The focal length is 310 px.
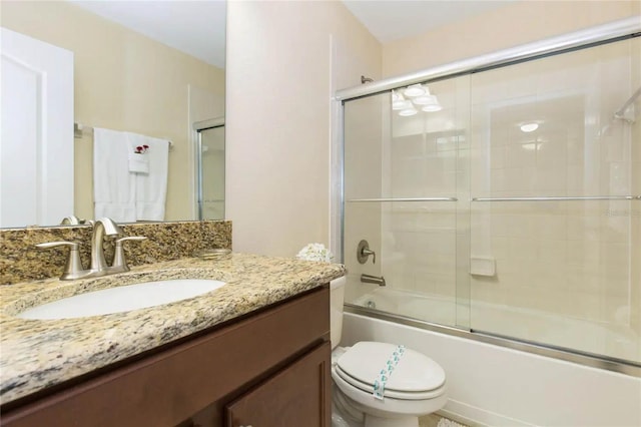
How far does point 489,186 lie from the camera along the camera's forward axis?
6.75ft

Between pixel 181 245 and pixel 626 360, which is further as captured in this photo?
pixel 626 360

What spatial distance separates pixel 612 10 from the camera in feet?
5.75

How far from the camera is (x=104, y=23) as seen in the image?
89 centimetres

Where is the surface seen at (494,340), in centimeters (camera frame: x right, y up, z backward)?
(82, -60, -145)

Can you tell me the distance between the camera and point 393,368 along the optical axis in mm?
1185

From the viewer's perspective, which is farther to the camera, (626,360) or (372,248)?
(372,248)

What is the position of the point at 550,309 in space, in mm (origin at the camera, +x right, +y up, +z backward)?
(1410, -587, -1885)

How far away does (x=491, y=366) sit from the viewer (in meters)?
1.43

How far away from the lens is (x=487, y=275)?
80.4 inches

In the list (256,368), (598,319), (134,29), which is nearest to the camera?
(256,368)

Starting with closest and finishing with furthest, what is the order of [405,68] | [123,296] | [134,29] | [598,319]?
[123,296], [134,29], [598,319], [405,68]

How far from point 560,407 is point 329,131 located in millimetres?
1731

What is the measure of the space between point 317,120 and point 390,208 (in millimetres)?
886

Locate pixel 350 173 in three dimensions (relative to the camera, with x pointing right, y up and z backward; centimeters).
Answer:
(19, 26, -202)

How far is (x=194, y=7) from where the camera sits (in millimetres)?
1142

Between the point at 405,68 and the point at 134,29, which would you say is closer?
the point at 134,29

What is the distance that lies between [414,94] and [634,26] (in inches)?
39.7

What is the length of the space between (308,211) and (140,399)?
1304 millimetres

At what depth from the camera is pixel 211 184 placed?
3.91ft

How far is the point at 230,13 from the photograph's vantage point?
4.10 feet

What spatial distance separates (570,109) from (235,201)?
2031 millimetres

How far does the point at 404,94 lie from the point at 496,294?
4.72ft
